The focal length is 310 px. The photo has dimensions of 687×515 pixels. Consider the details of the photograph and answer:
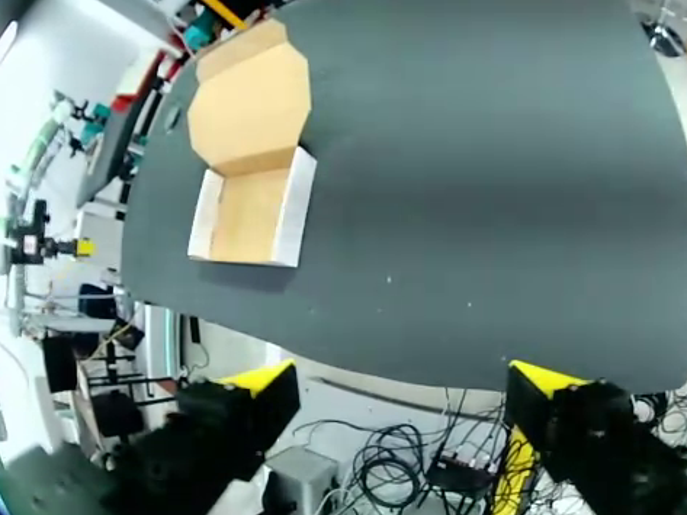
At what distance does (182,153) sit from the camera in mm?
607

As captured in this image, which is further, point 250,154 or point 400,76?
point 250,154

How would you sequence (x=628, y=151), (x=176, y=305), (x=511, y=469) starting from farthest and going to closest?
(x=511, y=469) → (x=176, y=305) → (x=628, y=151)

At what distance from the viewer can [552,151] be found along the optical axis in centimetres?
24.4

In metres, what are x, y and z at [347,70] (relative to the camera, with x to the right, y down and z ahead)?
(-0.004, -0.280, 0.396)

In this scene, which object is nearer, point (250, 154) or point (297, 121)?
point (297, 121)

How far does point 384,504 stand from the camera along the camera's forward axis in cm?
85.0

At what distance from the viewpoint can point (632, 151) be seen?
195 mm

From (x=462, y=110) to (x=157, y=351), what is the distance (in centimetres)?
190.3

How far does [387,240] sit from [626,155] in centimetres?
28.5

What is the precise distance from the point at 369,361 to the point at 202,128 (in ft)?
1.373

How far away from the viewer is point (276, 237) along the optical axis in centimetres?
34.6

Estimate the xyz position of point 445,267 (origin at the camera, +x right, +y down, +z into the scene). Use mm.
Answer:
(99, 10, 287)

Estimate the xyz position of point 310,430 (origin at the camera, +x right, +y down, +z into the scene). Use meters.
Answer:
(-0.161, 0.693, 1.089)

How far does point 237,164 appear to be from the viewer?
1.396 feet

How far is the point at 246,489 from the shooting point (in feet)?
4.438

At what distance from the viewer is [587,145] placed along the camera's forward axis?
0.224 metres

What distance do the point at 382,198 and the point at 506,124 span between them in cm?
16.3

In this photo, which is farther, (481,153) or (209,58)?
(209,58)

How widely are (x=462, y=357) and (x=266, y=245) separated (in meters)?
0.281

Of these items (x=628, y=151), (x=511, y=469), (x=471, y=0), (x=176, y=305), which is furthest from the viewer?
(x=511, y=469)

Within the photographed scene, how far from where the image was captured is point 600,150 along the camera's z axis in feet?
0.708

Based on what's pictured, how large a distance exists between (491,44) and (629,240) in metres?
0.298
